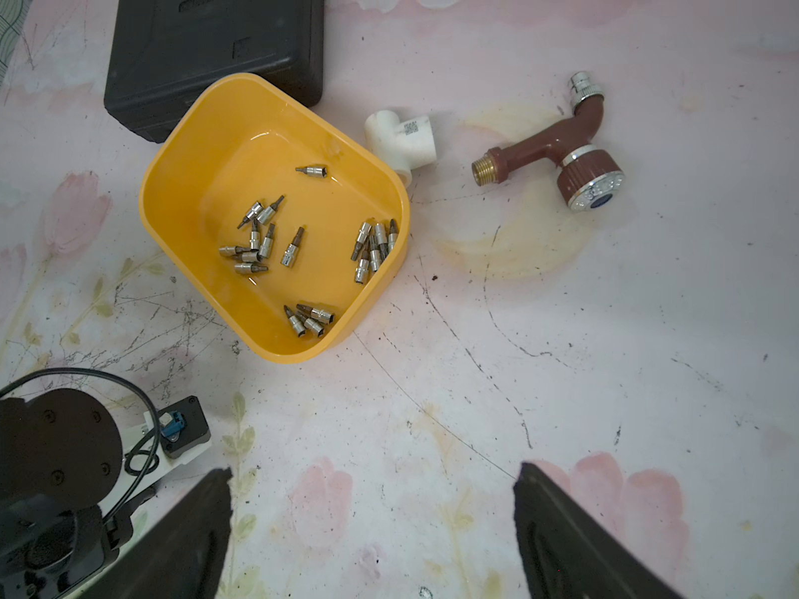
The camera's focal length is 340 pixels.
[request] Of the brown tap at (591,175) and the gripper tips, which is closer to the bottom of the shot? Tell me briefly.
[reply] The gripper tips are nearer the bottom of the shot than the brown tap at (591,175).
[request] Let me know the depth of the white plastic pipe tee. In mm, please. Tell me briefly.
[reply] 283 mm from the camera.
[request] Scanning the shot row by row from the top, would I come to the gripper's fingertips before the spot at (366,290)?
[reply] No.
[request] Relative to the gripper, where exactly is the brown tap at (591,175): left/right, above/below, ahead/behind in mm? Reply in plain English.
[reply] 155 mm right, 51 mm up and 184 mm forward to reach the brown tap.
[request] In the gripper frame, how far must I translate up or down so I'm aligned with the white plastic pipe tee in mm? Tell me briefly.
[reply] 67 mm up in the tool frame.
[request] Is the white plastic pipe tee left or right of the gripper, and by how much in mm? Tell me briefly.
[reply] That's 22 mm right.
